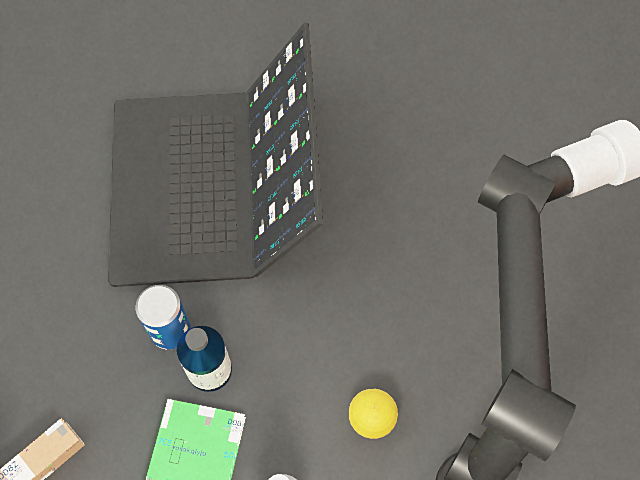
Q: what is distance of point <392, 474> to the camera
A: Looking through the camera, point <392, 474> is about 1.32 meters away.
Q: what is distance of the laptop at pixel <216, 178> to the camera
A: Looking through the camera, the laptop at pixel <216, 178> is about 1.51 meters away.
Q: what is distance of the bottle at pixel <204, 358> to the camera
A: Looking through the camera, the bottle at pixel <204, 358> is about 1.26 meters away.
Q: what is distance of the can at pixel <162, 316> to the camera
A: Looking through the camera, the can at pixel <162, 316> is about 1.29 meters away.
